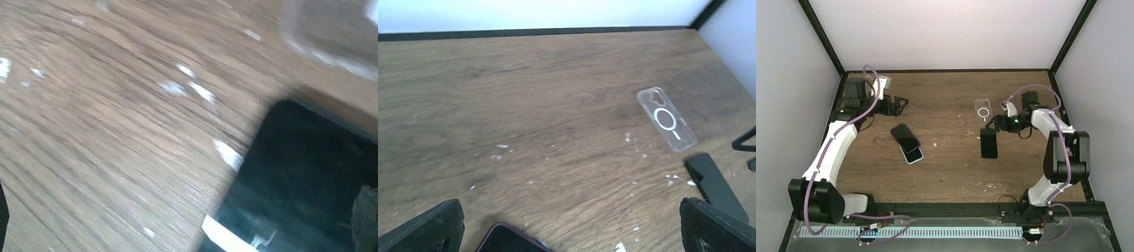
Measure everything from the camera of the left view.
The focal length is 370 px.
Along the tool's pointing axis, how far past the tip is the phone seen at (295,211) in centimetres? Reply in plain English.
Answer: The approach-axis offset between the TCP and the phone seen at (295,211) is 5.4 cm.
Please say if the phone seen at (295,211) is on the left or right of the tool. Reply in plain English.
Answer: The lateral correction needed for the phone seen at (295,211) is to the right.
